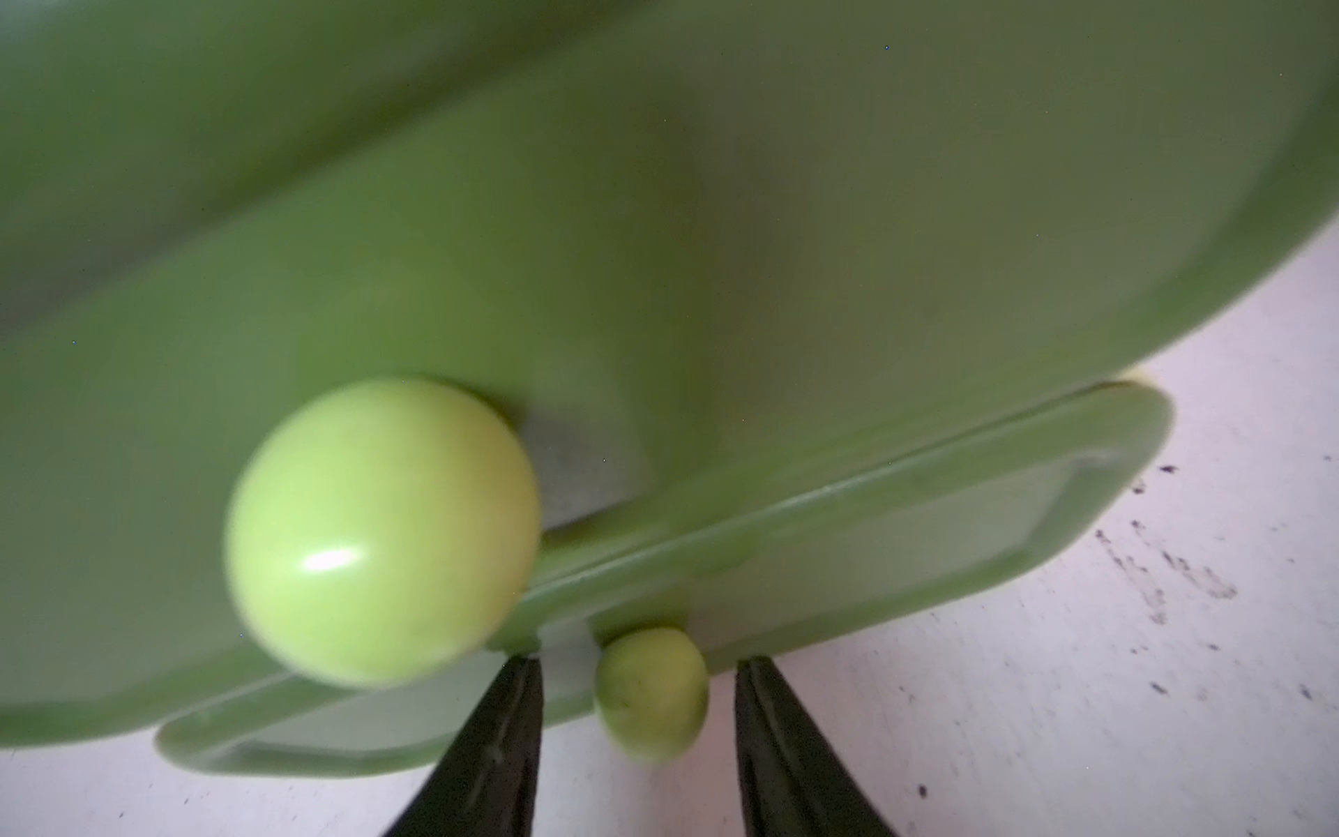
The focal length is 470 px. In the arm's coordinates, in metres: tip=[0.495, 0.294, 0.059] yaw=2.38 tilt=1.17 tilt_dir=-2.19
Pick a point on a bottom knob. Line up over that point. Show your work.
Bottom knob: at (651, 698)
Where the gripper would land: (649, 684)
Offset right in the image ≈ 0.002 m
Offset up in the image ≈ -0.004 m
Image right, in the arm's axes = (cos(yaw), sin(yaw)) = (cos(2.38), sin(2.38)) = (-0.724, 0.690)
Image up, in the arm's axes = (-sin(yaw), cos(yaw)) = (-0.690, -0.724)
Move = offset right × image right + offset up × image up = 0.002 × (-0.724, 0.690) + (-0.004) × (-0.690, -0.724) = (0.001, 0.004) m
New position = tip + move = (0.495, 0.294) + (0.001, 0.004) = (0.496, 0.298) m
Distance to move = √(0.001² + 0.004²) = 0.004 m
Lined up before the move (within 0.02 m)? 0.004 < 0.02, so yes
